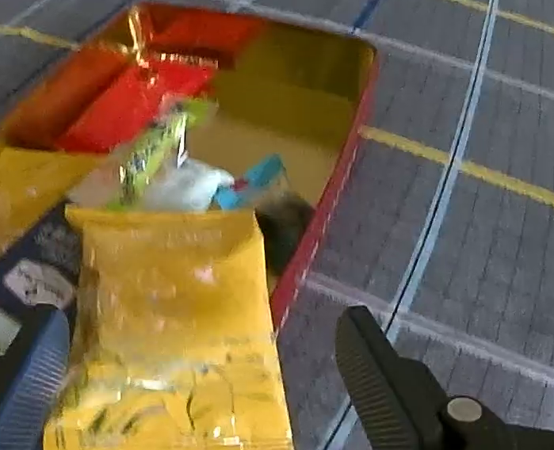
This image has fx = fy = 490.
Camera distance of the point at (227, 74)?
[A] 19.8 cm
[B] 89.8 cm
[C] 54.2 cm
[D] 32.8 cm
[D]
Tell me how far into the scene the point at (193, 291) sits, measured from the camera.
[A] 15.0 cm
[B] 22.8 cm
[A]
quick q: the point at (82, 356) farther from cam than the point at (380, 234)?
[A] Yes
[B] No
[B]
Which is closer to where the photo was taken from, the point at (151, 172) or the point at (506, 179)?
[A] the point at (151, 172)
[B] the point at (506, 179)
[A]
